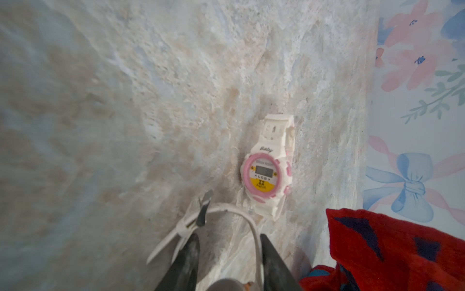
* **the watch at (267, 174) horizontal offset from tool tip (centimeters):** 2 right
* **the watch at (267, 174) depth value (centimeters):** 10
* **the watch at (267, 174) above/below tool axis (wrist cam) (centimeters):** 3 up
